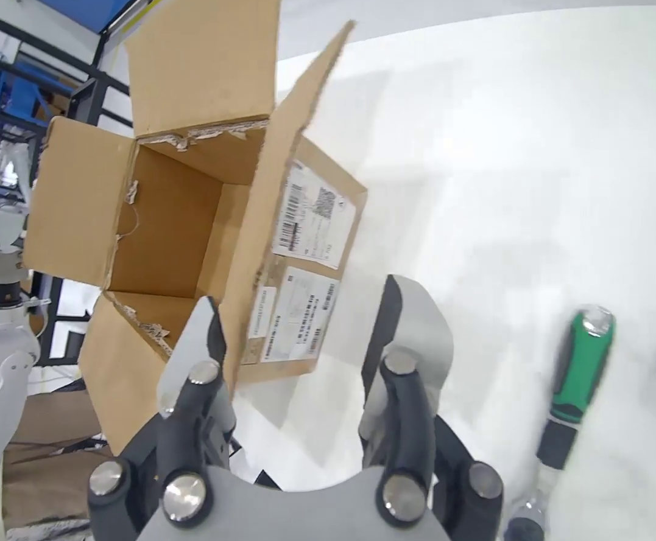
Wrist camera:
Determine the distance from the surface at (479, 217) to the green-handled ratchet wrench near (578, 377).
They're about 151 millimeters apart.
how far away is the surface at (185, 358) from the camera in this shot
93 millimeters or so.
Using depth, how far is the surface at (470, 173) from the surface at (329, 427)?
I get 318 millimeters.
Is the separation between the green-handled ratchet wrench near (578, 377) and the camera under 360 millimeters? Return a boolean.
true
which one closer to camera, the surface at (329, 427) or the surface at (200, 244)?
Looks like the surface at (329, 427).
From this vantage point, how far off is the surface at (137, 462)?
Approximately 71 millimeters.
